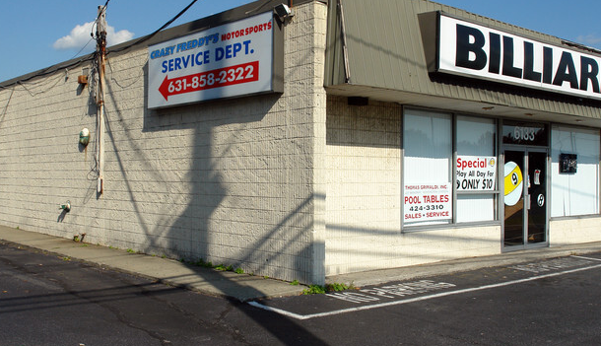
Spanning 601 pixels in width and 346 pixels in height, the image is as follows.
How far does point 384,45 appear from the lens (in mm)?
9646

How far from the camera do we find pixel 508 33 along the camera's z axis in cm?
1150

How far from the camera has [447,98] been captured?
416 inches

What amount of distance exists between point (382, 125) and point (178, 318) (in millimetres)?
5369

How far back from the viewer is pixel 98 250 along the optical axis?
13192mm

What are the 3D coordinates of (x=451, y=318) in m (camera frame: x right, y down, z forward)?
(1.83, 1.77, 7.63)

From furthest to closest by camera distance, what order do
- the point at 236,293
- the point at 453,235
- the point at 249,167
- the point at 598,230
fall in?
the point at 598,230 > the point at 453,235 > the point at 249,167 > the point at 236,293

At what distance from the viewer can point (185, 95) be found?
1138 cm

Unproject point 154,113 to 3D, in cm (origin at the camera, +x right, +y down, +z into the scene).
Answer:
(-300, -121, 1254)

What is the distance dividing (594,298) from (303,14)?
5929mm

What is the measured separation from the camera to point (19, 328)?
6.66m

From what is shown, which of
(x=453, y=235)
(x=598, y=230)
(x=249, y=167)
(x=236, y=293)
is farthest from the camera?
(x=598, y=230)

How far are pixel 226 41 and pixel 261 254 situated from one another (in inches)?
145

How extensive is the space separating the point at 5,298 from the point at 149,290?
1.99m

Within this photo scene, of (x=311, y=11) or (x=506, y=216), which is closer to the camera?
(x=311, y=11)

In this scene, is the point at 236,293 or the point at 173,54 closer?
the point at 236,293

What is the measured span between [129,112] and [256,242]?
4918 millimetres

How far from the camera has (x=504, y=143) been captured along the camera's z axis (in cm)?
1369

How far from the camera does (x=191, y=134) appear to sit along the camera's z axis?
11.6 meters

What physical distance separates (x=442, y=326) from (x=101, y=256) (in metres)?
7.61

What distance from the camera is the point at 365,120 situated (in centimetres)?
1076

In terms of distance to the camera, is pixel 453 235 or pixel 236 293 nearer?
pixel 236 293

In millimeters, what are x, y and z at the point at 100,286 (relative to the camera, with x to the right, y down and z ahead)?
(-3089, 1744, 9355)
